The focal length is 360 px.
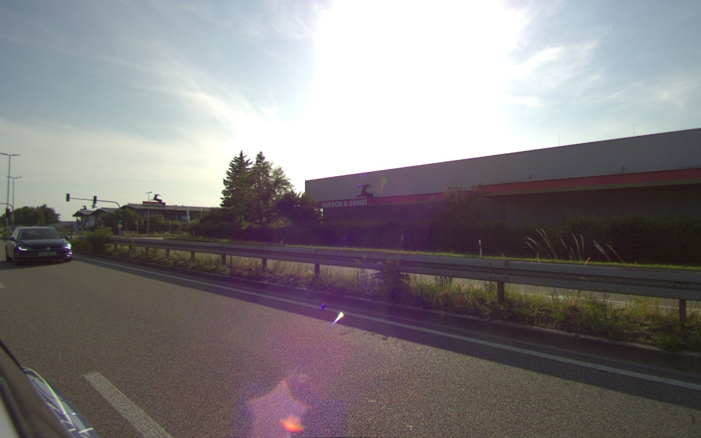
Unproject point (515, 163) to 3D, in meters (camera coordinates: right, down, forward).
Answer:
(16.87, -5.25, 36.10)

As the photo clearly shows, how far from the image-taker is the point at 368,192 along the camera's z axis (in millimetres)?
48379

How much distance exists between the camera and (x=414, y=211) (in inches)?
1725

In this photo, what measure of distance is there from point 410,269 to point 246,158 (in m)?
67.6

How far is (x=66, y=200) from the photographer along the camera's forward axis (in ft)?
176

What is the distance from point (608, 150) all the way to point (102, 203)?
6630 centimetres

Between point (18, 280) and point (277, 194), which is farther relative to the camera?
point (277, 194)

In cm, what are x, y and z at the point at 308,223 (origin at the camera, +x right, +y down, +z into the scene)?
(-450, 70, 4504)

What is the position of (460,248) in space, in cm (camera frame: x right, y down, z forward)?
(934, 238, 2942)

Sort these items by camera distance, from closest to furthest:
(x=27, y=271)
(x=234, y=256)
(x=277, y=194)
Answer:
(x=234, y=256), (x=27, y=271), (x=277, y=194)

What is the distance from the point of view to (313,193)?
182ft

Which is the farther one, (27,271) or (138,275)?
(27,271)

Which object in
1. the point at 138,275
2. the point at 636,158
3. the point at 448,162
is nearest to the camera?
the point at 138,275

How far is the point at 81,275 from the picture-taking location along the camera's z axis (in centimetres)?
1128

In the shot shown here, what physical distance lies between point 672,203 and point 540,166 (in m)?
10.0

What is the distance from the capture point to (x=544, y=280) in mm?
4918

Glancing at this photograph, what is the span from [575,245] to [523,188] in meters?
9.17

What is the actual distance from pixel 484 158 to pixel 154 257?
33.7m

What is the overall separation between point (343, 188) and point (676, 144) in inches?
1374

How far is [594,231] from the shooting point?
23190 millimetres

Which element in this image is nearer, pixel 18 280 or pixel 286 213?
pixel 18 280

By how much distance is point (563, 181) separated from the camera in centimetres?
2964

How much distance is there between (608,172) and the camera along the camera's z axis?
1221 inches
